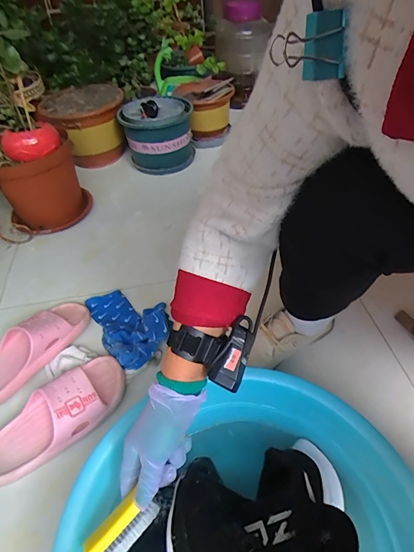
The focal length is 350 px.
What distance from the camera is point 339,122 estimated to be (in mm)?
226

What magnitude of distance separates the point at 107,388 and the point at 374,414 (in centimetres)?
46.5

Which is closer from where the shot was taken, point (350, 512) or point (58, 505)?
point (350, 512)

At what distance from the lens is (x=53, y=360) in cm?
70.2

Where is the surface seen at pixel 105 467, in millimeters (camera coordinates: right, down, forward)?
(-129, 243, 449)

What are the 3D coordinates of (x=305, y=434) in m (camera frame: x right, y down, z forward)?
(0.142, 0.226, 0.505)

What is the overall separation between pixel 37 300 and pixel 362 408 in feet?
2.365

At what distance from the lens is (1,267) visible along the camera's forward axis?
36.12 inches

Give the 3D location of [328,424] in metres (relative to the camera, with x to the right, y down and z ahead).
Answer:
(0.167, 0.205, 0.485)

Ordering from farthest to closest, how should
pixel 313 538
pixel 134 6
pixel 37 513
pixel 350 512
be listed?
pixel 134 6
pixel 37 513
pixel 350 512
pixel 313 538

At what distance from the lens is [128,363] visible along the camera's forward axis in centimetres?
64.0

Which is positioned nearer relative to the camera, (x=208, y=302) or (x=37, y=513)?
(x=208, y=302)

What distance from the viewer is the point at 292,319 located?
0.618m

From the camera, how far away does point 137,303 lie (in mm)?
781

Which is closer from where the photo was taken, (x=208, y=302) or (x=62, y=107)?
(x=208, y=302)

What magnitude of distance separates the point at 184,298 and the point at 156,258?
1.734ft

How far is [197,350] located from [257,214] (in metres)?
0.167

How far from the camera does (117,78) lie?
4.425ft

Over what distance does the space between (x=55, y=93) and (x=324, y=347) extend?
1216 mm

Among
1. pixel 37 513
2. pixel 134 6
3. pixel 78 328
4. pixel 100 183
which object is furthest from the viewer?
pixel 134 6

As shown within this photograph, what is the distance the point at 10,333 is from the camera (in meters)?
0.693

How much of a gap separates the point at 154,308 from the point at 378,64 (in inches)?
24.64

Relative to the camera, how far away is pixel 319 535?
15.52 inches
